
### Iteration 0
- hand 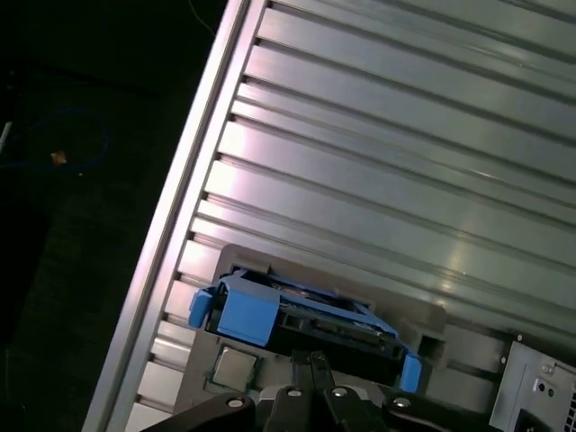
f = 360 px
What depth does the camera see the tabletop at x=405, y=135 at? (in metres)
It's roughly 0.340 meters from the lens.

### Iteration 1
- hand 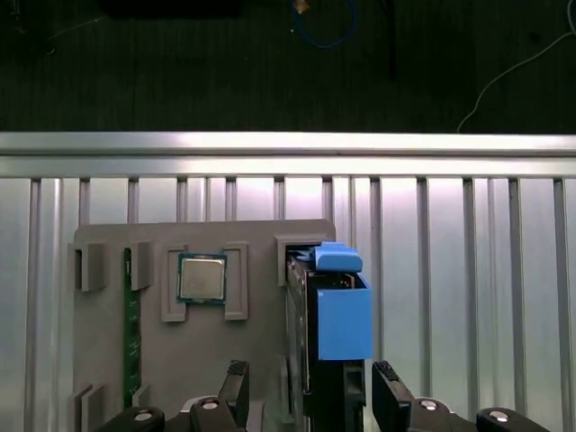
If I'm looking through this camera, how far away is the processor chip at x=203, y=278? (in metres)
0.266 meters from the camera.
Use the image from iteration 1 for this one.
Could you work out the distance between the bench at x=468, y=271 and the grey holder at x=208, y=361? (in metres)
About 0.224 meters apart.

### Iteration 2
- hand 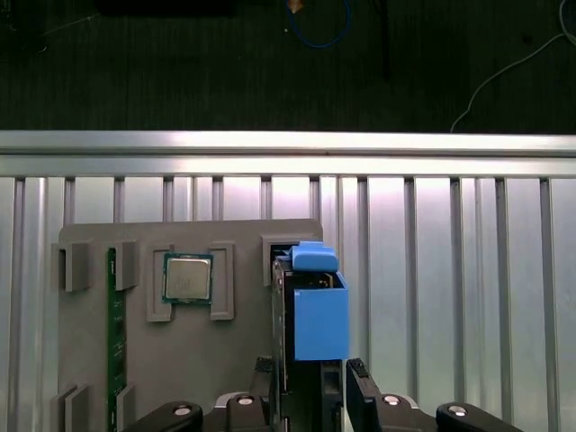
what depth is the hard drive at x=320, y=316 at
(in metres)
Close to 0.130 meters.
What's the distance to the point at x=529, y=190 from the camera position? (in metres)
The camera is 0.300 meters from the point at x=529, y=190.
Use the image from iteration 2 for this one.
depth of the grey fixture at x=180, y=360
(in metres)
It's about 0.273 meters away.
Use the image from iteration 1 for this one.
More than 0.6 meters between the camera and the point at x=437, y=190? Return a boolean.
False

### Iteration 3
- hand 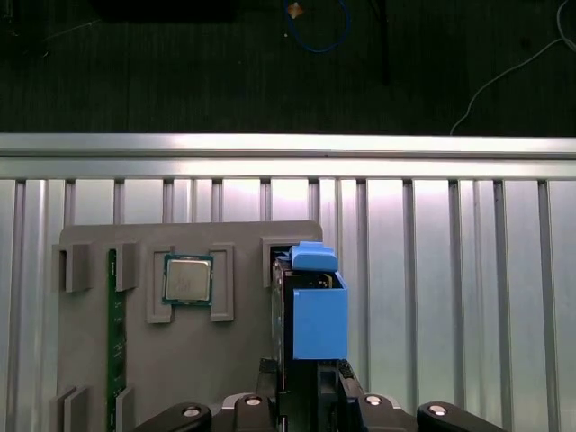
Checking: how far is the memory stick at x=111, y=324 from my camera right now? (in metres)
The camera is 0.252 meters from the memory stick at x=111, y=324.

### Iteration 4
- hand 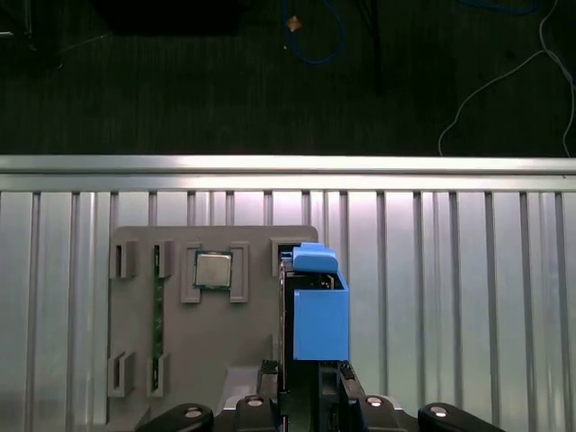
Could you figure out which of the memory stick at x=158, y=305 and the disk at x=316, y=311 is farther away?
The memory stick is the more distant one.
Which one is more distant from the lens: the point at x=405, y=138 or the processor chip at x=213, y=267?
The more distant is the point at x=405, y=138.

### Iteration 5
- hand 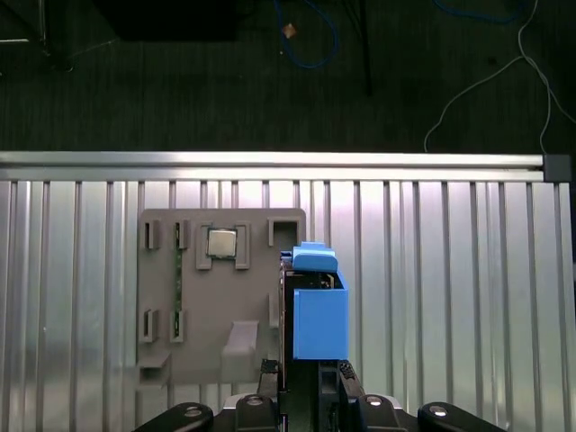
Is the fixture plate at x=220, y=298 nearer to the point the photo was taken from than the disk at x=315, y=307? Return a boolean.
False
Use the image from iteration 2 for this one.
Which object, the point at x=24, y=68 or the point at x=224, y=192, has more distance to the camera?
The point at x=24, y=68 sits farther back.
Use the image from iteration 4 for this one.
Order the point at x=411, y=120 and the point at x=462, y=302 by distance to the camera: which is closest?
The point at x=462, y=302 is nearer the lens.
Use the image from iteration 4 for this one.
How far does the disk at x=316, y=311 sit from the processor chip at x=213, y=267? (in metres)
Around 0.232 meters, point to point.
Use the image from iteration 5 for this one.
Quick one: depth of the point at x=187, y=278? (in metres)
Depth: 0.437 meters.
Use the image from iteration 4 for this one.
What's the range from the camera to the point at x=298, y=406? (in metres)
0.133 meters, roughly.
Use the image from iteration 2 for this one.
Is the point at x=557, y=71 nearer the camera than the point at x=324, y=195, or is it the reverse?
the point at x=324, y=195
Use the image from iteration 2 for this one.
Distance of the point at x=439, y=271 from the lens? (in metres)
0.294 meters.
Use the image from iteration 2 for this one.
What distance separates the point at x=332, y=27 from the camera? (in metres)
I'd estimate 1.112 meters.
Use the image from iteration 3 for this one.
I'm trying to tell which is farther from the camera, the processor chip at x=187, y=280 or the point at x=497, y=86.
The point at x=497, y=86 is the more distant one.
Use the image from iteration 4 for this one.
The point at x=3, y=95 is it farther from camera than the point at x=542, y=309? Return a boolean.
True
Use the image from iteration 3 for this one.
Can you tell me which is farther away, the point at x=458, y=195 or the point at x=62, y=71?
The point at x=62, y=71 lies farther out.
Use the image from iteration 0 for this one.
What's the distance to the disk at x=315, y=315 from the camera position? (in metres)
Estimated at 0.188 meters.
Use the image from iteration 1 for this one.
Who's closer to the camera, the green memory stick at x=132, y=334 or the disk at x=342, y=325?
That's the disk.
